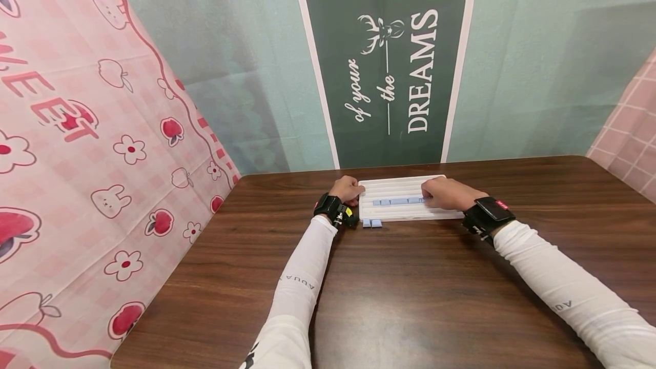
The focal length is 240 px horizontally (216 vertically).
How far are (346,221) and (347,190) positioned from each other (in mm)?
82

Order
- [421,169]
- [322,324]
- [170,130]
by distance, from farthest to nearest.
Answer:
1. [421,169]
2. [170,130]
3. [322,324]

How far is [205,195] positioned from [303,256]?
39.7cm

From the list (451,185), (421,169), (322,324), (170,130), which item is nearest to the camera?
(322,324)

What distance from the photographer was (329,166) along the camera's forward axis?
30.17 inches

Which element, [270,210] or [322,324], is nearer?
[322,324]

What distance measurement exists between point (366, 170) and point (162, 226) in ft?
1.85

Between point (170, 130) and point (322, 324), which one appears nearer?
point (322, 324)

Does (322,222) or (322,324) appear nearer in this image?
(322,324)

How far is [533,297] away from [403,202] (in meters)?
0.29

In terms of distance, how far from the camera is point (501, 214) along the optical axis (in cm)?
37.9

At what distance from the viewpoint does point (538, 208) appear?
50.8 cm

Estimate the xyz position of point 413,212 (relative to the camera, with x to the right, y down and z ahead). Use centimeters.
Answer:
(20.8, 7.2, 54.5)

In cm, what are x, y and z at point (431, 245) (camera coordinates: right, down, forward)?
(22.1, 13.7, 47.9)

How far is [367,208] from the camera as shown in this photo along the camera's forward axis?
1.907 ft

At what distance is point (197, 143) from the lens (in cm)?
66.2

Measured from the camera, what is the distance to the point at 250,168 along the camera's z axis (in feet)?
2.66

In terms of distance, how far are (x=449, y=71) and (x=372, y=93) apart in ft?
0.57

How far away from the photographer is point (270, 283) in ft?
1.57

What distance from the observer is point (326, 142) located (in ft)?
2.31

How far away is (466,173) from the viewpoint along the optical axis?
634mm

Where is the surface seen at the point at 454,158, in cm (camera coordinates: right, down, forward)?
(37.7, -8.3, 67.9)

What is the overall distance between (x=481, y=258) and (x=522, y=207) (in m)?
0.19
